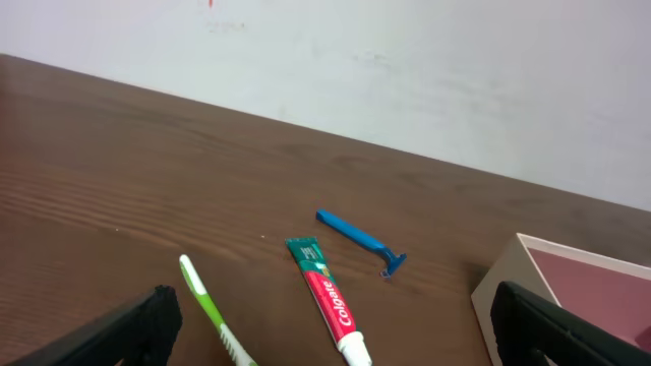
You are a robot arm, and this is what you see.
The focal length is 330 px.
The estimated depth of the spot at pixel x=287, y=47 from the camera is 0.54 m.
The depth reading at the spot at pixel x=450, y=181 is 0.57 m.
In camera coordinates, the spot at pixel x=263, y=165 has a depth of 0.47 m.
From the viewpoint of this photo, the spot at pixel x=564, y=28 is 0.51 m away.
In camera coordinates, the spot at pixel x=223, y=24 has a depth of 0.53 m.
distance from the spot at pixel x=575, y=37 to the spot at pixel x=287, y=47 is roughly 0.45 m
